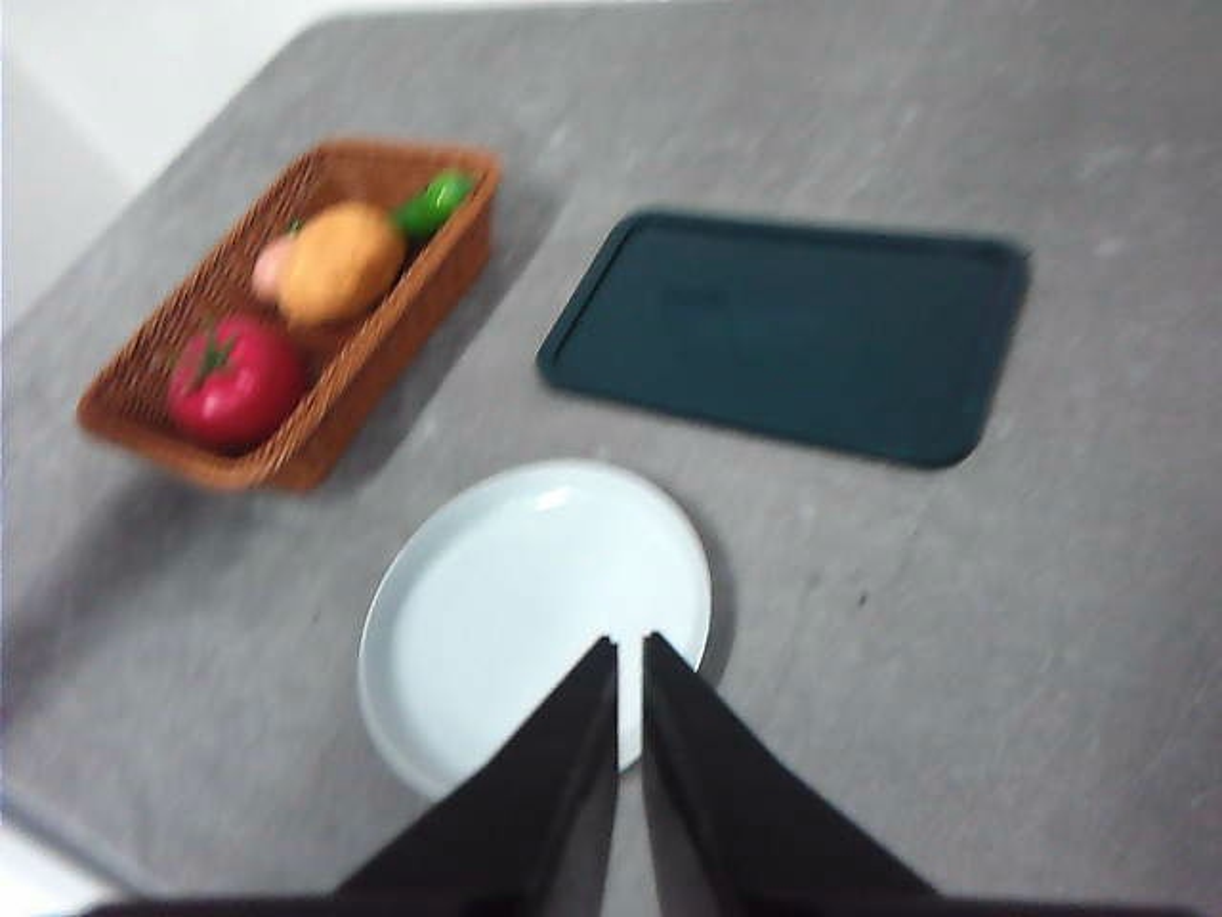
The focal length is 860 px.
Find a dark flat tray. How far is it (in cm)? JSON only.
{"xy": [793, 335], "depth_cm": 50.6}
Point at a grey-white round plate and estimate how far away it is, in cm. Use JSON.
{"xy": [537, 612], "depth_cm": 44.9}
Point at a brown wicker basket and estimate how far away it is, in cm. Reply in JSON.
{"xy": [365, 365], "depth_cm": 54.3}
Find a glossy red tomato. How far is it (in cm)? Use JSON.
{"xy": [235, 379], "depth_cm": 53.3}
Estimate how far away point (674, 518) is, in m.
0.445
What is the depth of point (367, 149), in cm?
64.0
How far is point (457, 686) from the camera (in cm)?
43.8
